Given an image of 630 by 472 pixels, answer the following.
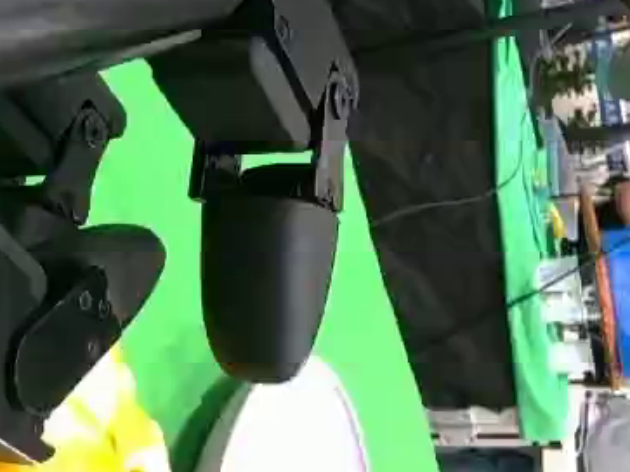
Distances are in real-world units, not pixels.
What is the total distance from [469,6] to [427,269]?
15.74 inches

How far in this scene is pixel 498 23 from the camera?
0.877 m

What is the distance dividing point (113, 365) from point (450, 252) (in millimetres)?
897

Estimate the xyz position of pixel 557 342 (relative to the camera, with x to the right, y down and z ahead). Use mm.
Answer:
(388, 171, 1142)

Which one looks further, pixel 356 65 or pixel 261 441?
pixel 356 65

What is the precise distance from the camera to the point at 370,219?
1.070 m

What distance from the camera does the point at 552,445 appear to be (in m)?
1.193

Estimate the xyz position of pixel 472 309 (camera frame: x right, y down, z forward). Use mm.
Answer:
(243, 114, 1094)

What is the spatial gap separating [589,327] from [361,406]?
0.775 meters

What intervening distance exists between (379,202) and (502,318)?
0.864ft

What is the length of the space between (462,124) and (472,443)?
1.863 feet

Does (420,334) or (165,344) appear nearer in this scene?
(165,344)

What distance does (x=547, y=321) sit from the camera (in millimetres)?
1119

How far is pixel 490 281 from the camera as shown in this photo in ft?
3.494

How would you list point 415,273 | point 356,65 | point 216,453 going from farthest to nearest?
1. point 415,273
2. point 356,65
3. point 216,453

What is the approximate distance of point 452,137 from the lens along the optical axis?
0.982 meters

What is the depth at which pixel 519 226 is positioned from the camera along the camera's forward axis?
1.035 metres

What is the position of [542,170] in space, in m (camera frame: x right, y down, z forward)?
(0.414, -0.121, 1.284)

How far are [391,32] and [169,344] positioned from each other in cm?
76.5

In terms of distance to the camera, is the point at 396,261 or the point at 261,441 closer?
the point at 261,441

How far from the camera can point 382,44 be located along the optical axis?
949 millimetres

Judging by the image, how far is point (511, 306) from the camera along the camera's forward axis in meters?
1.073

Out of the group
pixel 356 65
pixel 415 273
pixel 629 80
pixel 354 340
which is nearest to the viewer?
pixel 354 340
